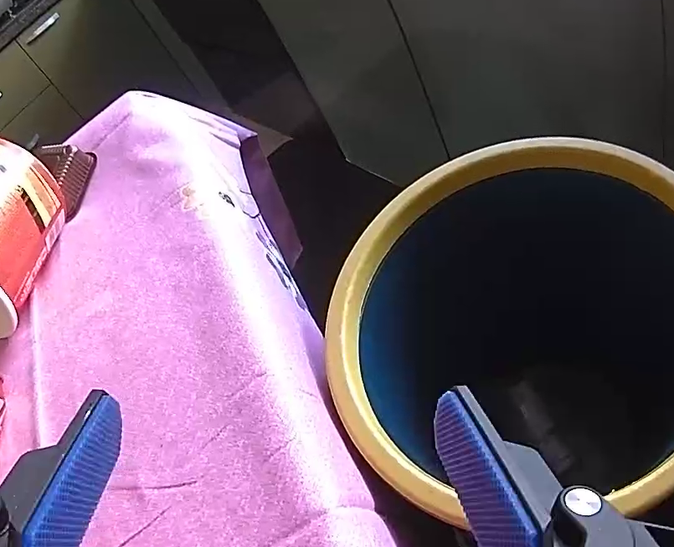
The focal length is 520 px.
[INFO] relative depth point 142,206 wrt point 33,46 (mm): -1035
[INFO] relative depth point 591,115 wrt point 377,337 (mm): 250
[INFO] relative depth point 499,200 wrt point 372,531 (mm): 145
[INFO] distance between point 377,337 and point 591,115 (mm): 442
